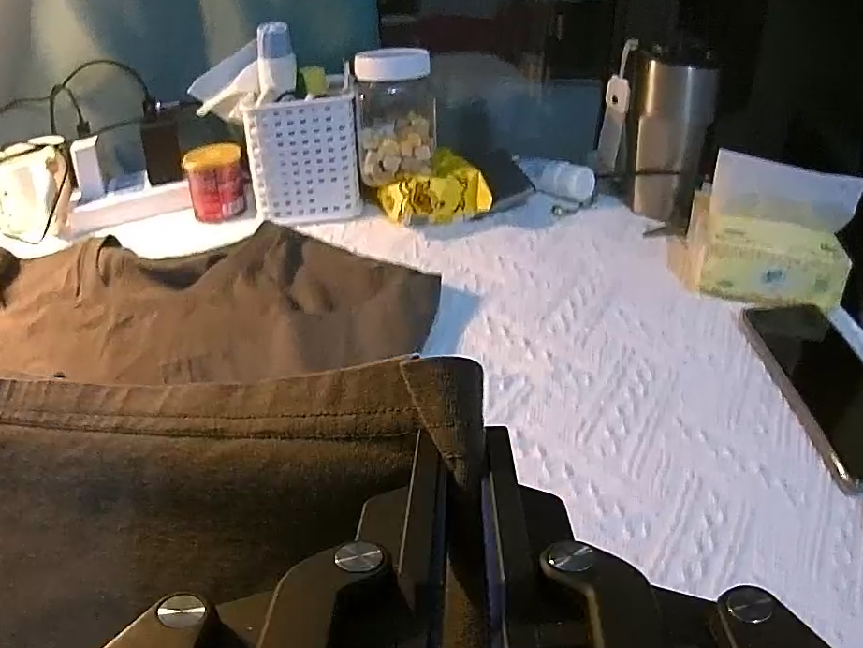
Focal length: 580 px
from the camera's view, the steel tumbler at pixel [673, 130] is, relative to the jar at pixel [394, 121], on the right.
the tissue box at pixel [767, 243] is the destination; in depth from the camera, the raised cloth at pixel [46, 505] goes farther
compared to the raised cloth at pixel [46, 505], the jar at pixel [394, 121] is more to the right in this shot.
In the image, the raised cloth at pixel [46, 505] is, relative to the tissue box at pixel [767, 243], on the left.
